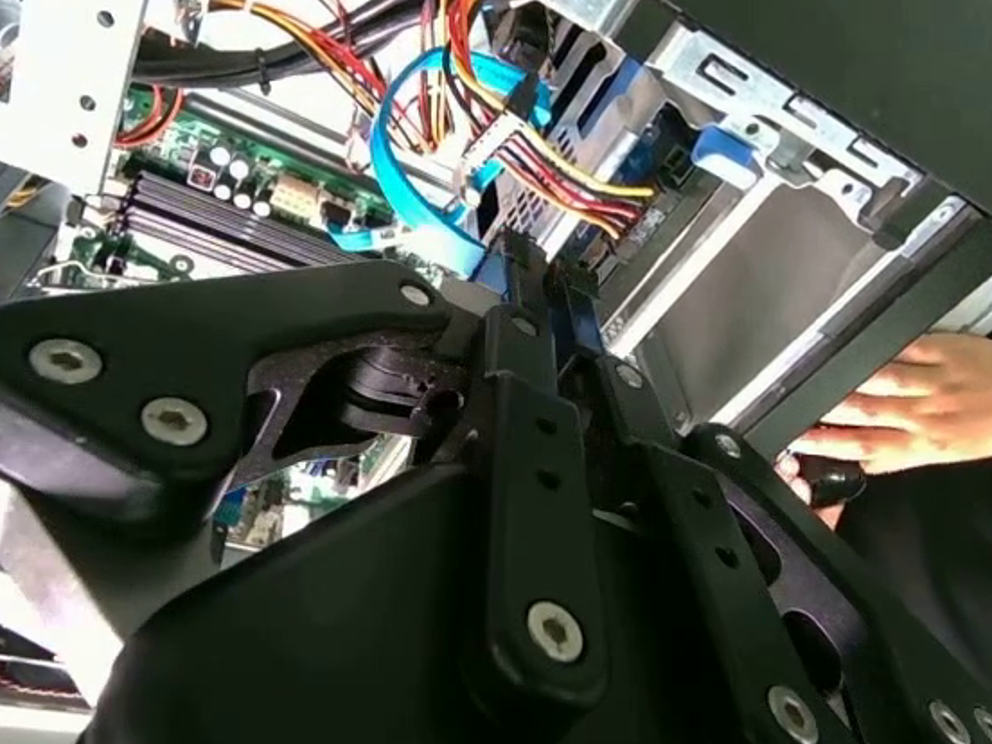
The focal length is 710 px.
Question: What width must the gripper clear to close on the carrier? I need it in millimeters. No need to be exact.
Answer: 11

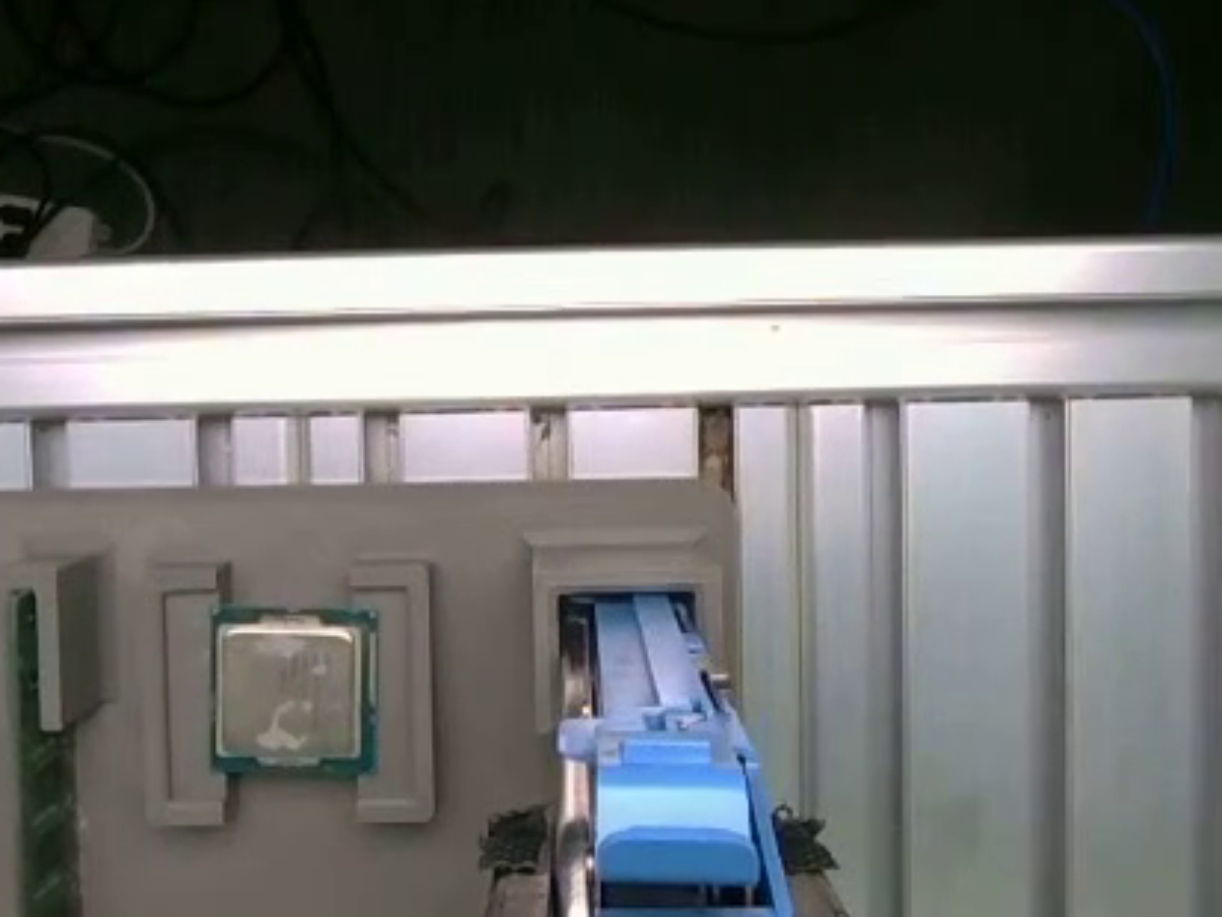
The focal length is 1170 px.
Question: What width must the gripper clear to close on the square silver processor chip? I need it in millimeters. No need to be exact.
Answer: 37

